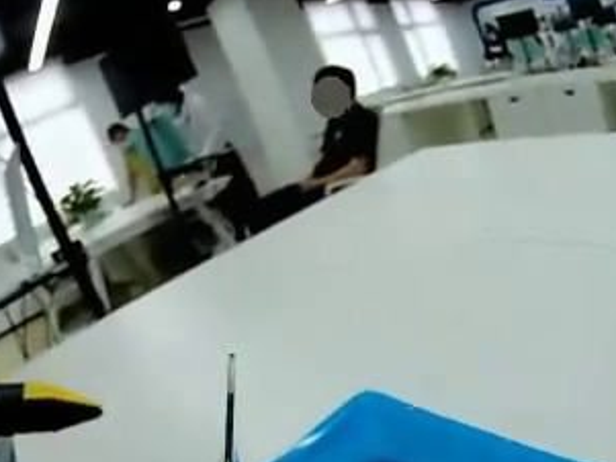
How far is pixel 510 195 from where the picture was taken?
2.070ft

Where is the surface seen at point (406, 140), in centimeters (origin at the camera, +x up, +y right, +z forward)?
(66.4, 72.9, 306.9)

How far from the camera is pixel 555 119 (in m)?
2.15

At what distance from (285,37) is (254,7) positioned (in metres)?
0.41

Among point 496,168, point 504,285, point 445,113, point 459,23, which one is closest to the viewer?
point 504,285

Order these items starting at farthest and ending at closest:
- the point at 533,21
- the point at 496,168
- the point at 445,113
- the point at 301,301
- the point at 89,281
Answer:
the point at 533,21
the point at 445,113
the point at 89,281
the point at 496,168
the point at 301,301

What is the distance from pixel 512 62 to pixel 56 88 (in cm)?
507.6

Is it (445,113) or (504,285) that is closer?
(504,285)

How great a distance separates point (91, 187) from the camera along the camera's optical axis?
2938mm

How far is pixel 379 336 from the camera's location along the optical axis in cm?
38.4

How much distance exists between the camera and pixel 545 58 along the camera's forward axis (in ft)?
14.10

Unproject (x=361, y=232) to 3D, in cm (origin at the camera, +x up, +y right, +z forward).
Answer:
(-0.1, 8.5, 68.5)

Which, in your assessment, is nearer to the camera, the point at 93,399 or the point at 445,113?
the point at 93,399

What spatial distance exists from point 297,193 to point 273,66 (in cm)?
195.8

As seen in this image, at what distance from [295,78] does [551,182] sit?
11.510 ft

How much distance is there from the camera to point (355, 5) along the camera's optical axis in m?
5.37

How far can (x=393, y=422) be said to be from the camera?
21.4 centimetres

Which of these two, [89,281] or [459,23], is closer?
[89,281]

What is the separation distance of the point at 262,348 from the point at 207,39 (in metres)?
4.76

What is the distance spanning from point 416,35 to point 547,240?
636.9cm

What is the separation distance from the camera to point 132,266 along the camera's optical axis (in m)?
2.61

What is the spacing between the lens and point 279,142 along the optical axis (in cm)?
408.4

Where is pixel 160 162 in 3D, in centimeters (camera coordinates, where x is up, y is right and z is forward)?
(29.8, -61.1, 173.9)
